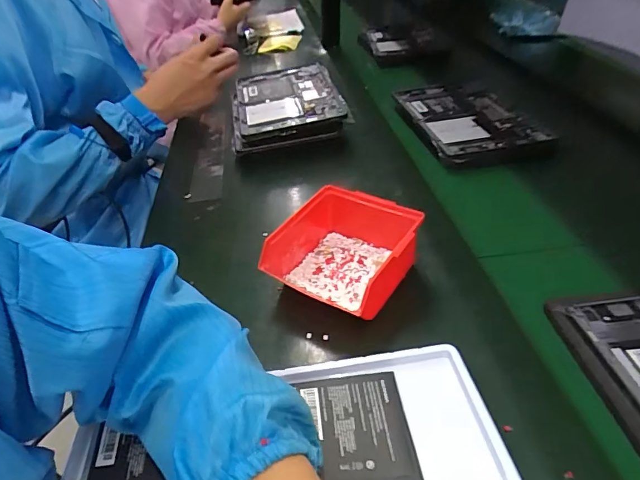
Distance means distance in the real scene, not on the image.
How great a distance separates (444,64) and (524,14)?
95.0cm

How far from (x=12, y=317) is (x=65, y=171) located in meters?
0.374

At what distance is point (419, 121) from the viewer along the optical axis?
0.714 metres

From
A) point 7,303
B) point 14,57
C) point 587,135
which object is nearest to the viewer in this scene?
point 7,303

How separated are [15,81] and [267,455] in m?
0.539

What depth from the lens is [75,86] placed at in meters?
0.572

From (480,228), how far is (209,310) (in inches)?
19.78

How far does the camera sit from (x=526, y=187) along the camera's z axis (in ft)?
2.088

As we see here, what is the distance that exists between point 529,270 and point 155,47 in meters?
1.141

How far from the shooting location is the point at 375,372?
360mm

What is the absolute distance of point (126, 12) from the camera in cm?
113.2

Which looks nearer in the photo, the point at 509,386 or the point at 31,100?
the point at 509,386

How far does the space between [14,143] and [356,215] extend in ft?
1.422

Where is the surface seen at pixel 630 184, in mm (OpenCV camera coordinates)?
(465, -84, 676)

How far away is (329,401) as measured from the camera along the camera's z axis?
343mm

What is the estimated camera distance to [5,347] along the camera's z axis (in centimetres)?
20.7

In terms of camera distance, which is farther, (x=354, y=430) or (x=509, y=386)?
(x=509, y=386)

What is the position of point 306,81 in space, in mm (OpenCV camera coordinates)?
(-27, -289, 764)

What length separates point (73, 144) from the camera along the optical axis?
52.0cm

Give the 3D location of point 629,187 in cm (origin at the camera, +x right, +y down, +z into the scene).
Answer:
(46.6, -7.9, 67.9)

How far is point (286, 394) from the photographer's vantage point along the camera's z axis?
271mm

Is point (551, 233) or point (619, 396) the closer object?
point (619, 396)

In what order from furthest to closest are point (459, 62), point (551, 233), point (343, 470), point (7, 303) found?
point (459, 62) → point (551, 233) → point (343, 470) → point (7, 303)
